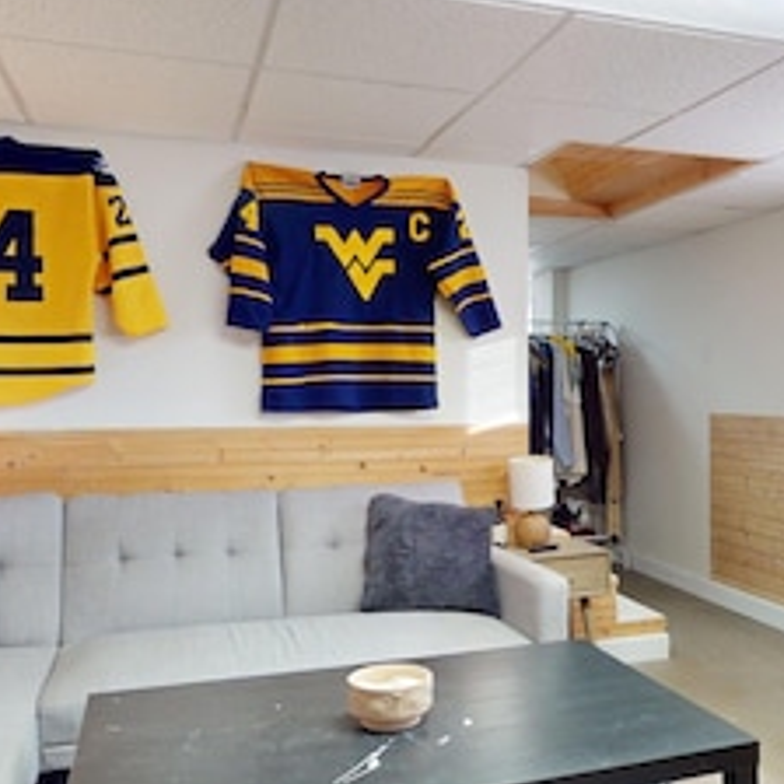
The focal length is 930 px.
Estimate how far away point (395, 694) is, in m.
1.887
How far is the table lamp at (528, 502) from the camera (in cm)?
369.3
